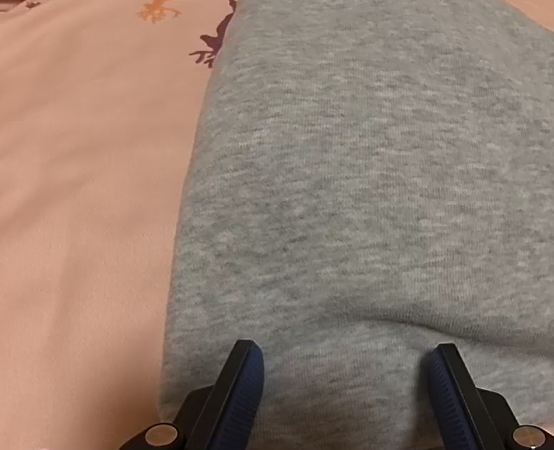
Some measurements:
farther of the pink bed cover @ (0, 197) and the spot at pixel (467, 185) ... the pink bed cover @ (0, 197)
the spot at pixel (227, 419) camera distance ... 8.3 cm
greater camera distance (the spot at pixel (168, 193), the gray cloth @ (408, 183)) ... the spot at pixel (168, 193)
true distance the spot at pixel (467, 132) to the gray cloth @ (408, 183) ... 3.1 cm
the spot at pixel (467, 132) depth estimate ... 12.7 cm
